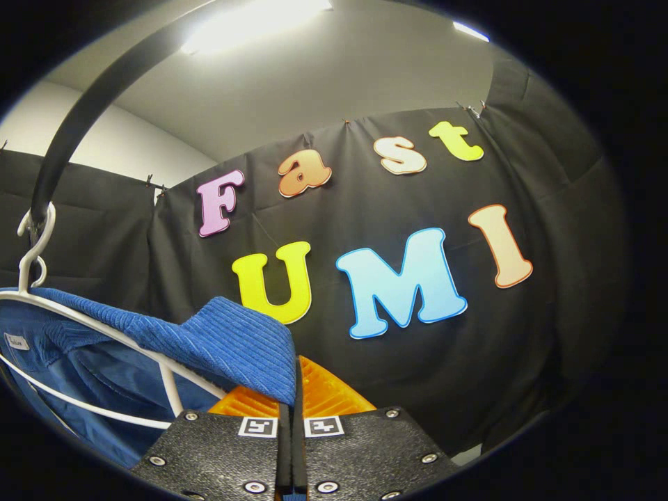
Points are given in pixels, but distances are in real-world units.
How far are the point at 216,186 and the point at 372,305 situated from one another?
100.6cm

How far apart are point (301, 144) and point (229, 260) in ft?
2.40

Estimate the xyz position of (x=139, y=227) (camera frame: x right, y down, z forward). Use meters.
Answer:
(-1.090, -0.160, 0.903)

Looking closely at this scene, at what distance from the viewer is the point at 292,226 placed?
35.97 inches

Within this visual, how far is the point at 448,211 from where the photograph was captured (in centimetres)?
75.8

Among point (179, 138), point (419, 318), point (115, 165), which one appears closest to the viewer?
point (419, 318)

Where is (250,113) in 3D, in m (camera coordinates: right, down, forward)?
(-0.862, -1.825, 1.992)

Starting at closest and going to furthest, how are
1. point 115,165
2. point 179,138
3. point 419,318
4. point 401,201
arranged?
point 419,318 → point 401,201 → point 115,165 → point 179,138

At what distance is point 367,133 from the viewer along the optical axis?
0.91m

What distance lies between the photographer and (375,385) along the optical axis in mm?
586

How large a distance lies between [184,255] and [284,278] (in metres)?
0.55

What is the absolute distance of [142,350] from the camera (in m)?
0.09

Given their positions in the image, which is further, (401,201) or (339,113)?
(339,113)

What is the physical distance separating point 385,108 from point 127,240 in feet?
10.25

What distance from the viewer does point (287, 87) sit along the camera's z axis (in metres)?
1.71

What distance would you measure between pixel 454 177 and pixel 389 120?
0.45m

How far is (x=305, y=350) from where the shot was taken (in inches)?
27.17

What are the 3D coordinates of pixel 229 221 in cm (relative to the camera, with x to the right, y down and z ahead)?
(-48.7, -16.0, 96.6)

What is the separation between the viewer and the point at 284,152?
100.4 centimetres

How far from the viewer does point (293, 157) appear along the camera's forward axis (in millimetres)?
978

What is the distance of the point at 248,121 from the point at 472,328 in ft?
9.64

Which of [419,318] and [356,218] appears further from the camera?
[356,218]

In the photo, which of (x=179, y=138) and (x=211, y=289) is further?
(x=179, y=138)
